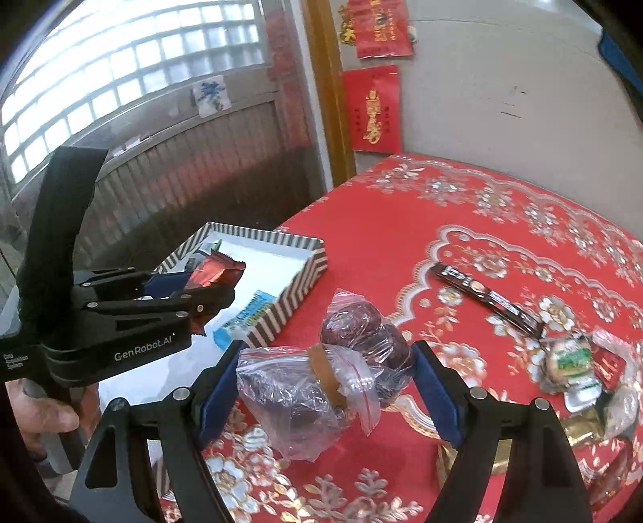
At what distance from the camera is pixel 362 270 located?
0.290 m

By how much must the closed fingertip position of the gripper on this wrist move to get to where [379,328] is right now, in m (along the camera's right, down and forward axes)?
(0.022, -0.014, -0.023)

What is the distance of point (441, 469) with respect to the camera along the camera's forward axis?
12.7 centimetres

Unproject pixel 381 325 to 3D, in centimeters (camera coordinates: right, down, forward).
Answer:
(2.4, 2.2, 10.7)

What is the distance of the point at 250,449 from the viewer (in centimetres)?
16.0

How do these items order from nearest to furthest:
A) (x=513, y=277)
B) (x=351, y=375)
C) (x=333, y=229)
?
(x=351, y=375), (x=513, y=277), (x=333, y=229)

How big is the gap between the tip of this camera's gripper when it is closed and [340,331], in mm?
28

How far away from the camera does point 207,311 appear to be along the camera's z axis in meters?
0.154

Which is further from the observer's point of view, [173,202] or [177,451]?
[173,202]

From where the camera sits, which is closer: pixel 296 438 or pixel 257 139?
pixel 296 438

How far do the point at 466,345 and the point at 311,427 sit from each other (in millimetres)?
176

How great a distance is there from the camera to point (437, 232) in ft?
1.065

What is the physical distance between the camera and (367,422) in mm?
90

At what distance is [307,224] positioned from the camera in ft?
1.252

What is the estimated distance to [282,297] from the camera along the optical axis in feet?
0.753

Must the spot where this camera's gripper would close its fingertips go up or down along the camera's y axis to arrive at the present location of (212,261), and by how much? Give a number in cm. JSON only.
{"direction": "up", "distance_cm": 4.9}

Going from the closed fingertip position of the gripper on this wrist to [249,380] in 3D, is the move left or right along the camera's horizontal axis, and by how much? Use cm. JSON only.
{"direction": "left", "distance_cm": 3.3}

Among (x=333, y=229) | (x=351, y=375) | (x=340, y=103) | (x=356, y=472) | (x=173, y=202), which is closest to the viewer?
(x=351, y=375)

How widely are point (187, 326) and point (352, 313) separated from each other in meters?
0.082

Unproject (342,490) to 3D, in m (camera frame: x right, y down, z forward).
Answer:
(0.011, 0.155, 0.130)

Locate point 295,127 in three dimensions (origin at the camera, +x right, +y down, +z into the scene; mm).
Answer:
(-86, -407, 582)

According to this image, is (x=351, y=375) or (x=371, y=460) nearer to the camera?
(x=351, y=375)

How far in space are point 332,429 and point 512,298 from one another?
250mm

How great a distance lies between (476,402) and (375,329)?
54 mm

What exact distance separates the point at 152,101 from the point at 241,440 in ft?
1.765

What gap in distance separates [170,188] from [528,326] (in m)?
0.605

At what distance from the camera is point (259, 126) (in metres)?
0.498
